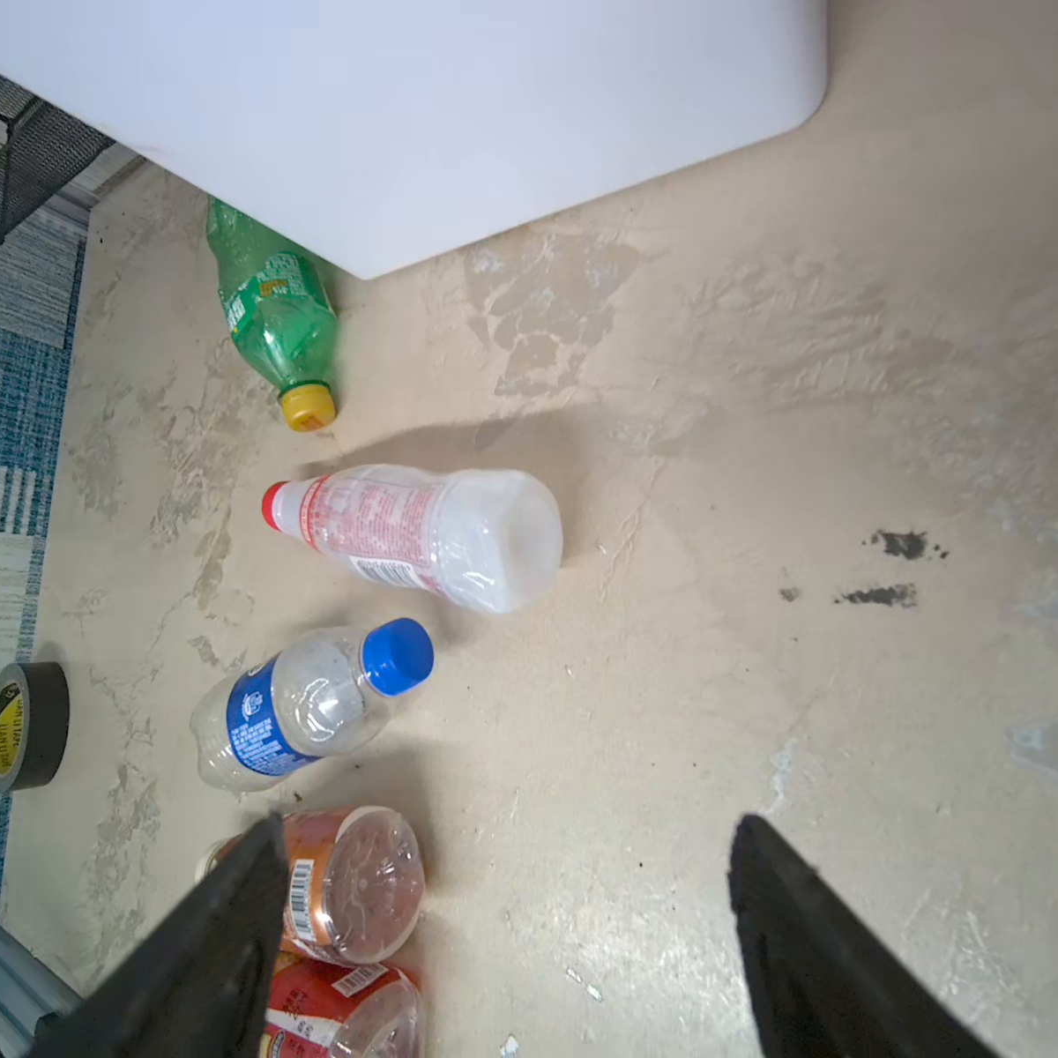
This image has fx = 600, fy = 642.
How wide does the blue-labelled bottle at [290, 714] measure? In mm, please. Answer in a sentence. The width across the blue-labelled bottle at [290, 714] works out to 54 mm.
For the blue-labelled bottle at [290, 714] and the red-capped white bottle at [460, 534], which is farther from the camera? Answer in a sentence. Looking at the blue-labelled bottle at [290, 714] and the red-capped white bottle at [460, 534], the one further back is the blue-labelled bottle.
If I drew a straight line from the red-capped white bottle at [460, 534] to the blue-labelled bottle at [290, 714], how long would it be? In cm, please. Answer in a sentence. The 3D distance between the red-capped white bottle at [460, 534] and the blue-labelled bottle at [290, 714] comes to 12.5 cm.
